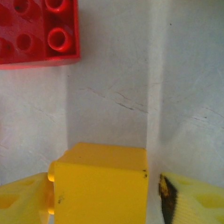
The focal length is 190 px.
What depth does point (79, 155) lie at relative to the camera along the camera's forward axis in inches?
3.35

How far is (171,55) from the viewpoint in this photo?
95 mm

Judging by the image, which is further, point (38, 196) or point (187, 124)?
point (187, 124)

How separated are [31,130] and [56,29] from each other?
0.204ft

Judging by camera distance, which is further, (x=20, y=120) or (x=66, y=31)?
(x=20, y=120)

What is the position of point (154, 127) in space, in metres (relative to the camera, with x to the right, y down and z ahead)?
(0.022, 0.008, 0.099)

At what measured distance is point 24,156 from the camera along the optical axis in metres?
0.112

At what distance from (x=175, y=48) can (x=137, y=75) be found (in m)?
0.023

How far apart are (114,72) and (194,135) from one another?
0.053m

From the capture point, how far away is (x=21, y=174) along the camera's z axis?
0.374ft

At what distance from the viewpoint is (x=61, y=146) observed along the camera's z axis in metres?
0.108

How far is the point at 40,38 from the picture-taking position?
0.083 meters

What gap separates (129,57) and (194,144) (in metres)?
0.056

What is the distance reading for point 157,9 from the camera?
9.3cm

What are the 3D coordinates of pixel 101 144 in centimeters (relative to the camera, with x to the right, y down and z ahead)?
(-0.6, 1.8, 10.4)

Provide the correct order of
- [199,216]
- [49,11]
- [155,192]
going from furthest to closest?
[155,192], [49,11], [199,216]

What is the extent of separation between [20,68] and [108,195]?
3.37 inches

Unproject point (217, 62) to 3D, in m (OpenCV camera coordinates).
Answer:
(0.051, -0.024, 0.092)

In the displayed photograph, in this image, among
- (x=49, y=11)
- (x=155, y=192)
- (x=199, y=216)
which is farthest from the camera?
(x=155, y=192)

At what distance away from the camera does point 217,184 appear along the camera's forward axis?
0.098 meters

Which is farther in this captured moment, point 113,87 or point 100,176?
point 113,87

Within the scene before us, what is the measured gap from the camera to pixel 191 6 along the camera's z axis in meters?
0.091

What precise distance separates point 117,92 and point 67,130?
0.036 meters
